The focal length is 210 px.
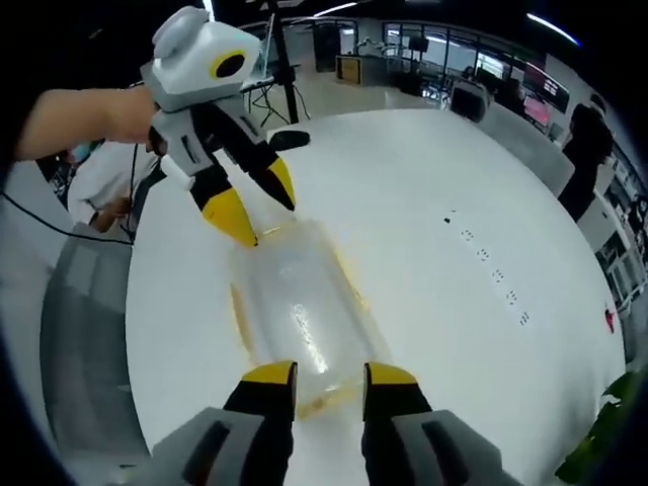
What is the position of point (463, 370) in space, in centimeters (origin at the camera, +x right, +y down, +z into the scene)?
(16.7, 13.5, 19.3)

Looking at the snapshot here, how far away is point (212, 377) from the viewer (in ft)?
0.674

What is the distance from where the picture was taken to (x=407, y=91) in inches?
115.36

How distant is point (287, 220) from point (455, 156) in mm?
455

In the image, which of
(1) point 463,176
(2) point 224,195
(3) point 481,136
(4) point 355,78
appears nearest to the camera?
(2) point 224,195

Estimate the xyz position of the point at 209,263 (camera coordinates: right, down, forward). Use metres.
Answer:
(-0.180, 0.008, 0.294)

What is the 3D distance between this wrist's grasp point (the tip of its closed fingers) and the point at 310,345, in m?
0.112

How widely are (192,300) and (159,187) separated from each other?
42.3 cm

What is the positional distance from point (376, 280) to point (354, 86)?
4.388m

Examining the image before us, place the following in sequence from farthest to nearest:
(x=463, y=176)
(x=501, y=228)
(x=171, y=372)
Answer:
(x=463, y=176) > (x=501, y=228) > (x=171, y=372)

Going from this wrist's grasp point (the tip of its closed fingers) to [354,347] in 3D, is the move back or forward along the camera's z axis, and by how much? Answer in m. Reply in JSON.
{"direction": "forward", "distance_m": 0.096}

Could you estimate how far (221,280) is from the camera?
0.278 metres

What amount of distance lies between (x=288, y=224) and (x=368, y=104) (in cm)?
310.6

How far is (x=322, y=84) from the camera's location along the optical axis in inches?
123.47

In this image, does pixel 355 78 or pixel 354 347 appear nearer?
pixel 354 347

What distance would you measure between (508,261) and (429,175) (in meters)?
0.232

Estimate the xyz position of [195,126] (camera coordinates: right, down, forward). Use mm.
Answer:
(-103, -105, 121)

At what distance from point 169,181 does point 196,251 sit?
0.334 m

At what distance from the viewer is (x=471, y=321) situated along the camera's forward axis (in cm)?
22.4

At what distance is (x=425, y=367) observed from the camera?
20.3 cm

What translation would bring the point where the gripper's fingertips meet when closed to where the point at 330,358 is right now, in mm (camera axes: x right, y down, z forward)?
(-6, 56, 91)

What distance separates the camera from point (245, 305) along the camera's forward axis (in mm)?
257

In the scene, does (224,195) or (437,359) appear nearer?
(224,195)

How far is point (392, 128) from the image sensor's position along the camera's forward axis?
50.6cm

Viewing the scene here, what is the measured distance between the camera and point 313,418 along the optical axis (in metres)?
0.182

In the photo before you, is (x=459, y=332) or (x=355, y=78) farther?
(x=355, y=78)

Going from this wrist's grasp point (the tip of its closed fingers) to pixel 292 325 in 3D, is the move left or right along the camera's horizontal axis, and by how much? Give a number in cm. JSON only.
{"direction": "left", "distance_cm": 5.1}
